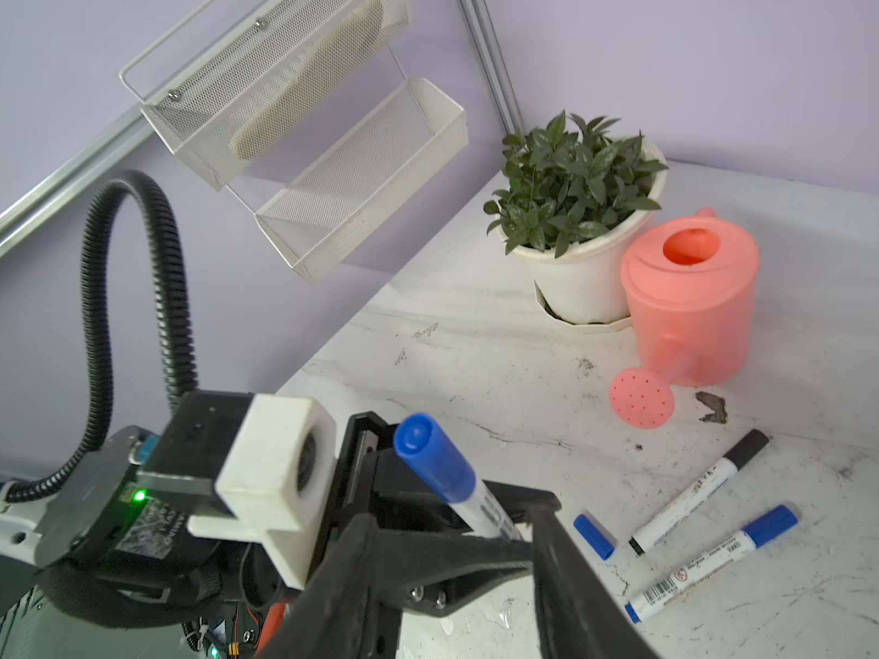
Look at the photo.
**State the distance between the gripper fingertips and the blue cap at pixel (427, 449).**
1.9 cm

**how far left or right do the fingers have to go to be in line with the black cap at pixel (749, 445)**
24.7 cm right

**Checking alignment with the potted plant: does the arm go left or right?**
right

**How far should the end effector advance along its axis to be level with the pink watering can?**
18.8 cm

**Horizontally speaking, is the pink watering can right of the tool tip? Write 1 for yes and 0 for no.**
1

**What vertical offset, in the gripper frame, lies between the potted plant and the gripper's approach axis?**
2.8 cm up

**After a 30 cm push forward along its pointing axis, is the end effector still shy of the black cap at pixel (749, 445)? Write 1 for yes and 0 for no.**
0

